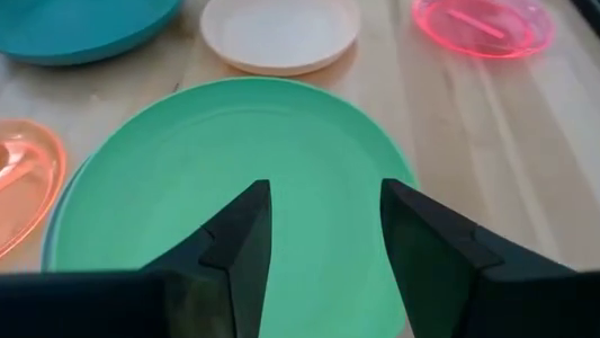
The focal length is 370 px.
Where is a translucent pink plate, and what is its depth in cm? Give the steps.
Location: (484, 21)
Endpoints: (412, 9), (553, 30)
Size in the image = √((553 - 412)² + (30 - 9)²) = 143 px
Physical size ≈ 16.8 cm
Distance = focal length × physical size / size in the image = 370 × 16.8 / 143 = 43.5 cm
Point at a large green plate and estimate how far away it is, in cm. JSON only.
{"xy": [81, 2], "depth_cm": 48.4}
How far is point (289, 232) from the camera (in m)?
0.272
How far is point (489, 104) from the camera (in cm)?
36.3
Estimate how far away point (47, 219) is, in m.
0.274
